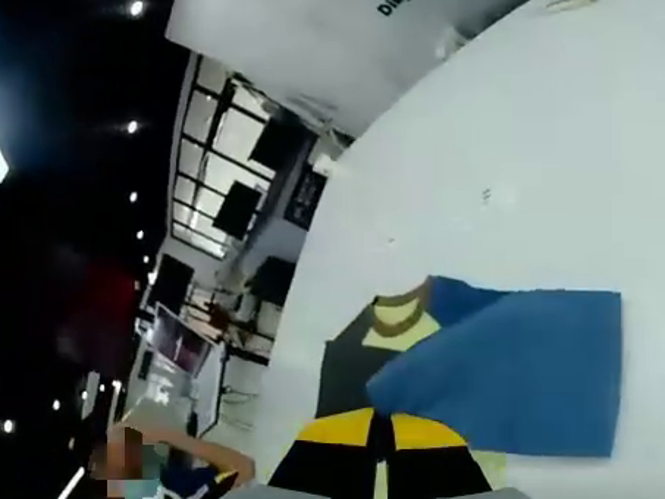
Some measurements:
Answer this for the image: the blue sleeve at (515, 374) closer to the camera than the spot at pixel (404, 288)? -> yes
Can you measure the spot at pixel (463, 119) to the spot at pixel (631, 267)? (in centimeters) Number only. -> 43.6
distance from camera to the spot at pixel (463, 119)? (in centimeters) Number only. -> 51.5
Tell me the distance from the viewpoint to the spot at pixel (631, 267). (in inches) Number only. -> 6.5
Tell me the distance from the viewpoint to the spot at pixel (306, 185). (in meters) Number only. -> 2.614
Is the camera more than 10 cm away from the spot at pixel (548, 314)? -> yes
